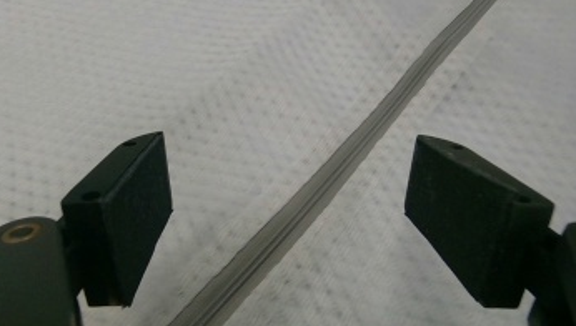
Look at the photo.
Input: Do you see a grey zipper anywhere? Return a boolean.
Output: true
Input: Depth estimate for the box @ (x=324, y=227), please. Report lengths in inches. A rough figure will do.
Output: I can't spot any box.
